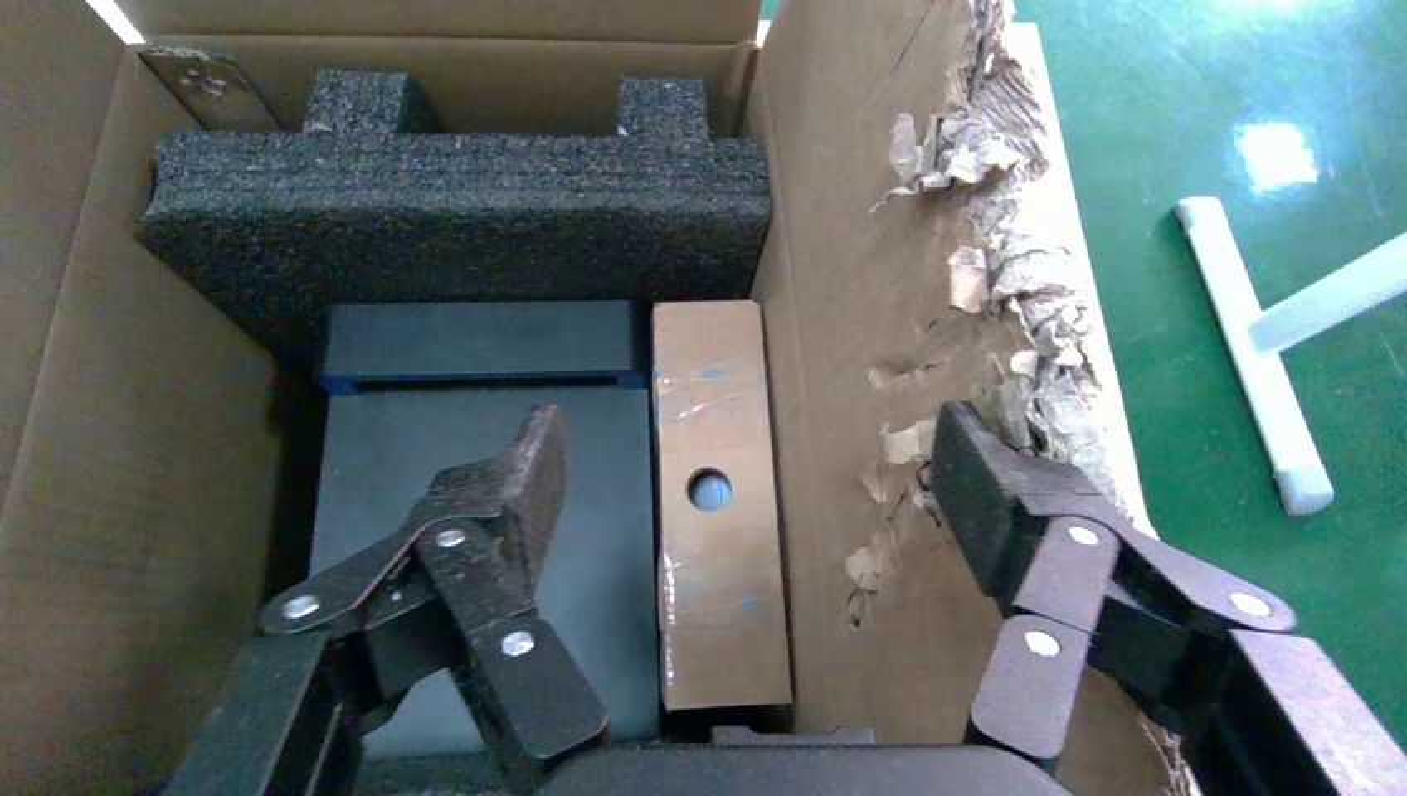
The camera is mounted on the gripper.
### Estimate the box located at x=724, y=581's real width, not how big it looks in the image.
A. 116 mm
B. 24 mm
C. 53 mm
C

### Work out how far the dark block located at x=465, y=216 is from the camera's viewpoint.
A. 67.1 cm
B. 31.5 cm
B

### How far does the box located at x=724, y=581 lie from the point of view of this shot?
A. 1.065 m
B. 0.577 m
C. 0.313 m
C

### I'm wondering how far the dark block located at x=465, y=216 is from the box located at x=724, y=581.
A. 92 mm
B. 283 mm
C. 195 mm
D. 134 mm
C

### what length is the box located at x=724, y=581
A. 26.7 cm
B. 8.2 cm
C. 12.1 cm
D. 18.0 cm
D

